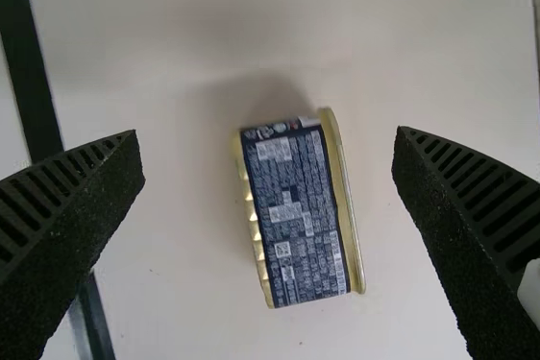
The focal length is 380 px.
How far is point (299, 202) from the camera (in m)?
0.180
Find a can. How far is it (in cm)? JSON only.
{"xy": [291, 163], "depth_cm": 17.8}
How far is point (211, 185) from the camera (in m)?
0.224
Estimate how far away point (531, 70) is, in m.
0.251
